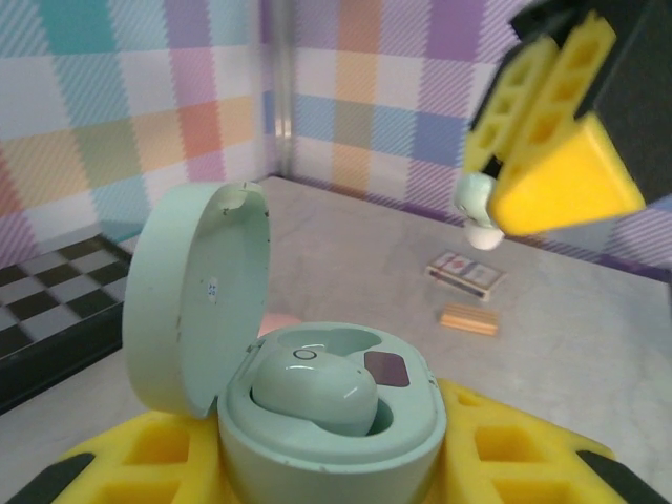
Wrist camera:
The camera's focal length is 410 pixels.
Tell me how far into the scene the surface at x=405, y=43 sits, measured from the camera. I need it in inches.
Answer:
approx. 28 inches
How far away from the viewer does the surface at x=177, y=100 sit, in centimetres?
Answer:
approx. 67 centimetres
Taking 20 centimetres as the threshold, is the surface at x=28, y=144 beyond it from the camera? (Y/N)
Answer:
Y
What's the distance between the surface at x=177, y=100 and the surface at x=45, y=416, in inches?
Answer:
approx. 20 inches
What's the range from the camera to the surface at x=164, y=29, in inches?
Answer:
approx. 24 inches
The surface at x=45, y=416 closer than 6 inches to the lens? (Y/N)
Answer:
N
